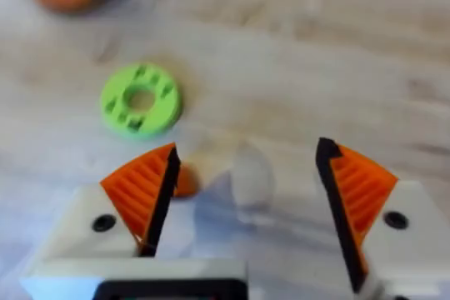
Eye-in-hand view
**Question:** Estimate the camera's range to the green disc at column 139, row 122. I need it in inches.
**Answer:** I'd say 13.6 inches.

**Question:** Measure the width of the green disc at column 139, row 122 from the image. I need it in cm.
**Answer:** 9.0 centimetres

